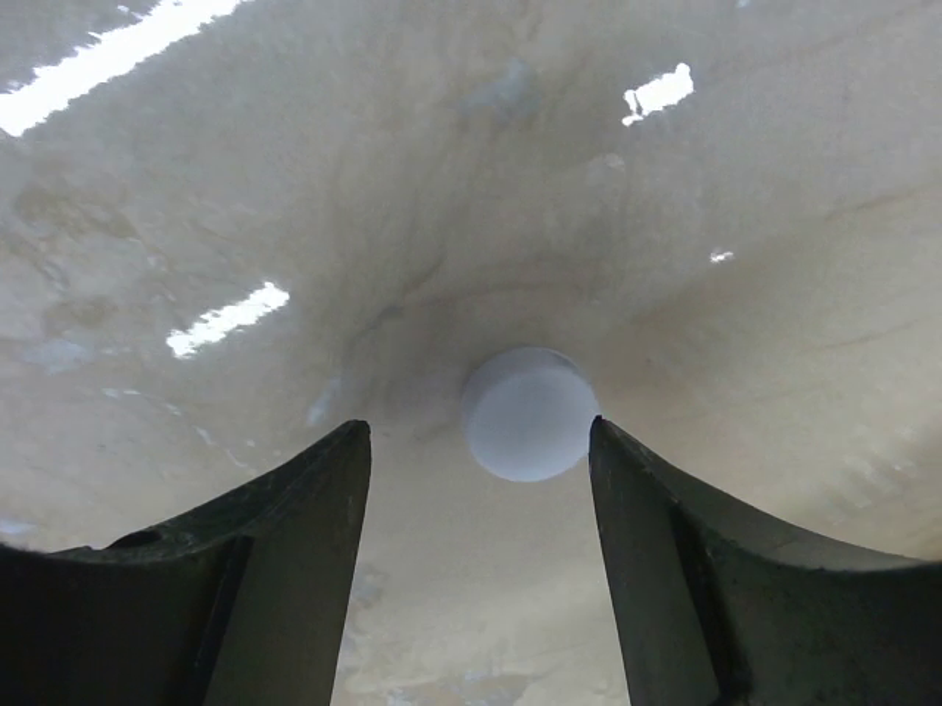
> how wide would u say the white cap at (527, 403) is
3.9 centimeters
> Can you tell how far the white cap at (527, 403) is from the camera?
16.7 centimeters
